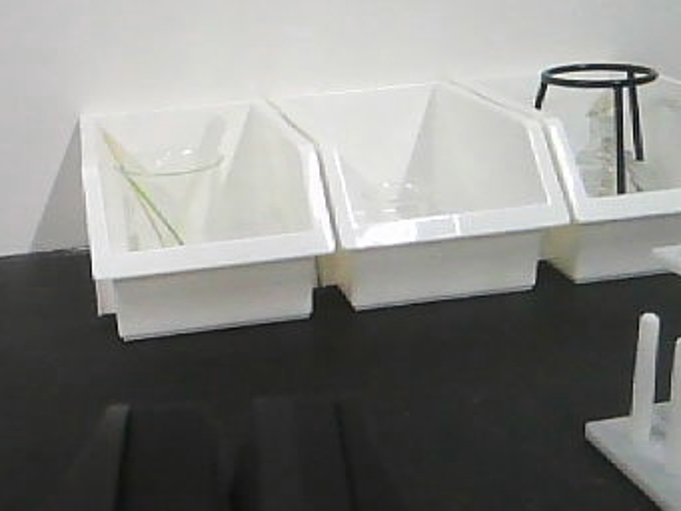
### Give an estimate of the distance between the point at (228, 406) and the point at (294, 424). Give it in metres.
0.456

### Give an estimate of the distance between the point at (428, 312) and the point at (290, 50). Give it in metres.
0.275

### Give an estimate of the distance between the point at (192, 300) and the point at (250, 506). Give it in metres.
0.552

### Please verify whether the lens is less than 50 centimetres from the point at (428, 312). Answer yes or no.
no

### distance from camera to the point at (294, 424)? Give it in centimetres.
10.7

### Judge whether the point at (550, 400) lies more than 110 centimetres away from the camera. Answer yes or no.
no

